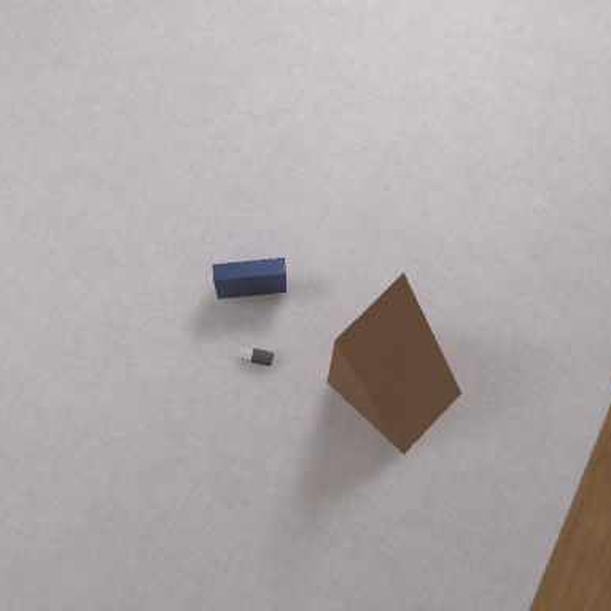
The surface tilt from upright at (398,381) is 35 deg.
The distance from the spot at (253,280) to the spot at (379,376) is 18.9 cm.
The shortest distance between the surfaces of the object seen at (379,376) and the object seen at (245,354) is 6.7 cm.
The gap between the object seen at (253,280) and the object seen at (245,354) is 6.6 cm.
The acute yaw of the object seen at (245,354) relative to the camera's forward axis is 83 deg.
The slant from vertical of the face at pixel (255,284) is 1 deg.
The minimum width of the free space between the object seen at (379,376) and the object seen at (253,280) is 11.1 cm.
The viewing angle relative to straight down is 19 deg.
